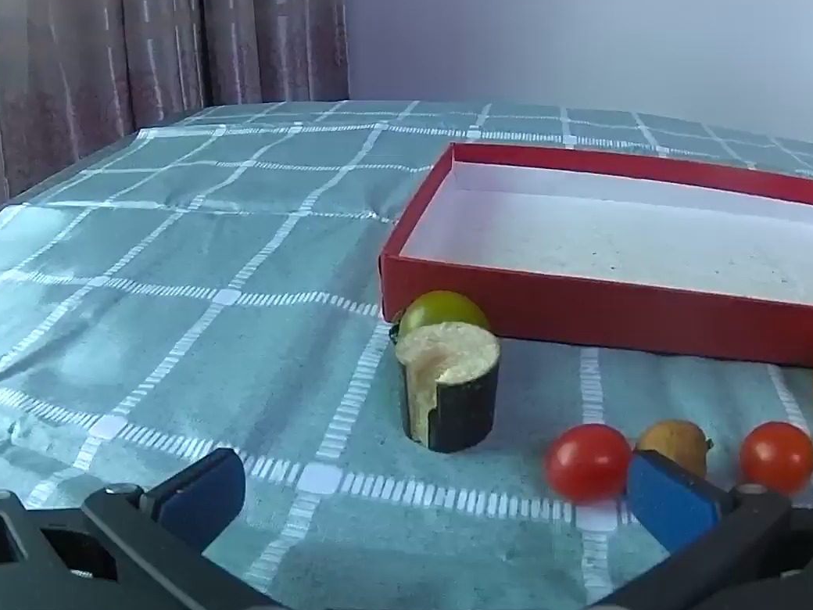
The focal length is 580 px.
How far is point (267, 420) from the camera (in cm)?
20.8
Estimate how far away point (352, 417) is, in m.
0.21
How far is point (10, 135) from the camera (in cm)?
64.2
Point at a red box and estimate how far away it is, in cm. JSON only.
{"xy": [681, 317], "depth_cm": 22.8}
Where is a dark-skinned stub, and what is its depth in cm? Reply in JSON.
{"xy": [450, 384], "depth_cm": 18.2}
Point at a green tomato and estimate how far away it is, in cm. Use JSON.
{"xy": [444, 313], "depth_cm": 22.0}
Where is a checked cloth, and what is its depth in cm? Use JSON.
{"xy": [141, 286], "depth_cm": 29.5}
